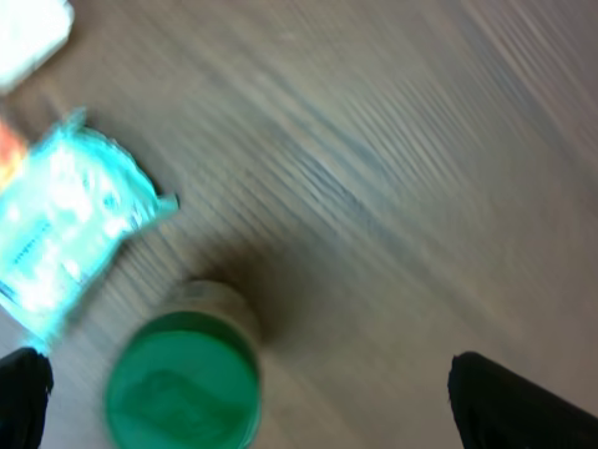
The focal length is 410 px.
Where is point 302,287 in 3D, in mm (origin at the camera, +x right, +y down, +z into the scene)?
(1, 38, 244)

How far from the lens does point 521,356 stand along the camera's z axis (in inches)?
10.40

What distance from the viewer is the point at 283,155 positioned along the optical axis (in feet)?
0.771

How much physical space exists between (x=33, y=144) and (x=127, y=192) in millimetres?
69

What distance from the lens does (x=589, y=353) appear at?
0.269 m

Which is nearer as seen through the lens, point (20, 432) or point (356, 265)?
point (20, 432)

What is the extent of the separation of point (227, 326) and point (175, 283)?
0.076m

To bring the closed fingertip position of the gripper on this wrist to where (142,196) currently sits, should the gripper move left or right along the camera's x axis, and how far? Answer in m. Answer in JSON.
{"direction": "left", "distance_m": 0.075}

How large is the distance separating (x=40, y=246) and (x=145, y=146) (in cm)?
7.8

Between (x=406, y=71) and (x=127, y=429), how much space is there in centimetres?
22.9

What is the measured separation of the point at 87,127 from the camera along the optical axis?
8.68 inches

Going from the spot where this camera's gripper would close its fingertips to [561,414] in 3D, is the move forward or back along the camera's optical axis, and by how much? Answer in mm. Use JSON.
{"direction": "back", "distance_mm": 25}

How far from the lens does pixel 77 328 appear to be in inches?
9.15

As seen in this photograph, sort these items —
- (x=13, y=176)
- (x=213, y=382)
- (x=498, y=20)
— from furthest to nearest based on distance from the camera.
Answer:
(x=498, y=20)
(x=13, y=176)
(x=213, y=382)

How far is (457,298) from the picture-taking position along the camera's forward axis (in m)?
0.256

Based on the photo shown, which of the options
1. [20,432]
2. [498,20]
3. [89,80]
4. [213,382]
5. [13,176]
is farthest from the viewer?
[498,20]

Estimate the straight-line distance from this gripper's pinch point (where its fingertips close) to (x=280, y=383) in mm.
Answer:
168

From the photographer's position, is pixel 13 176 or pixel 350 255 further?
pixel 350 255

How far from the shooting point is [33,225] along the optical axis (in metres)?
0.194

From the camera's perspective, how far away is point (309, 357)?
0.250 m

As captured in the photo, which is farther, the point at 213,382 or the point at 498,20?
the point at 498,20

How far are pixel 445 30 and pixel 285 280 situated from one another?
0.558 feet

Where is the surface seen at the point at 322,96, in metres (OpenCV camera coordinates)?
(0.013, -0.073, 0.234)

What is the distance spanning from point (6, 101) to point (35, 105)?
17 mm

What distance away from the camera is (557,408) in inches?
2.80

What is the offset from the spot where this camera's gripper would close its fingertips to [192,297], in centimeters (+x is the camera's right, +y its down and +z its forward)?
(-4.6, 0.4, 11.4)

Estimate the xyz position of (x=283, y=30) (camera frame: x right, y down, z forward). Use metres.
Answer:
(-0.009, -0.110, 0.228)
